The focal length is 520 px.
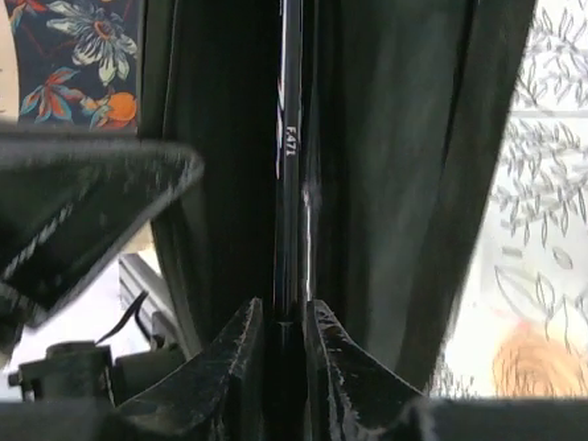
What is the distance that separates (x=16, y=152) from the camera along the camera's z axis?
162mm

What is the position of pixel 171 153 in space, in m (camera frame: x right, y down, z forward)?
(-0.043, -0.023, 0.184)

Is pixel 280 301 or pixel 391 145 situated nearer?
pixel 280 301

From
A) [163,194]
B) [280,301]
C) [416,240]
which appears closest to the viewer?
[280,301]

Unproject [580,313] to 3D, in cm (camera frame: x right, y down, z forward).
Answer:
(9.0, 2.9, 16.1)

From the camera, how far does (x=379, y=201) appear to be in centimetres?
21.2

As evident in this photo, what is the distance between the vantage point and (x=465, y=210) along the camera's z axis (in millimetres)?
199

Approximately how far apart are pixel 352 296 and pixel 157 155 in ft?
0.326

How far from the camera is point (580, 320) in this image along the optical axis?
6.35 inches

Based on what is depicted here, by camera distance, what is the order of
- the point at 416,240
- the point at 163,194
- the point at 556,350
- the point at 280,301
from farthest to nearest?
the point at 416,240 > the point at 163,194 > the point at 556,350 > the point at 280,301

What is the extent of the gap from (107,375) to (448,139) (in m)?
0.382

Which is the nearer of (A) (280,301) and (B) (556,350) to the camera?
(A) (280,301)

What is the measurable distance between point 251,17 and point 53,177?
0.283 feet

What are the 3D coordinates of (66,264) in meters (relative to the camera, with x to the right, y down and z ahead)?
(-0.082, 0.016, 0.184)

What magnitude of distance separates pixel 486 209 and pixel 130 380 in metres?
0.383

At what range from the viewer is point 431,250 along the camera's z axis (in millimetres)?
208

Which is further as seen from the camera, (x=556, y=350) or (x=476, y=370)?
(x=476, y=370)

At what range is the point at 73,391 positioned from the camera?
425mm

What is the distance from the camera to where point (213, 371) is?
0.298 ft

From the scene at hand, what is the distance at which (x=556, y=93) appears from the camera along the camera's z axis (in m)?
0.164

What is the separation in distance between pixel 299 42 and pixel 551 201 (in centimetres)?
9.5

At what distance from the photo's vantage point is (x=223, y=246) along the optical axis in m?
0.199

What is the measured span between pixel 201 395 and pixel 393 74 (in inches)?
5.98
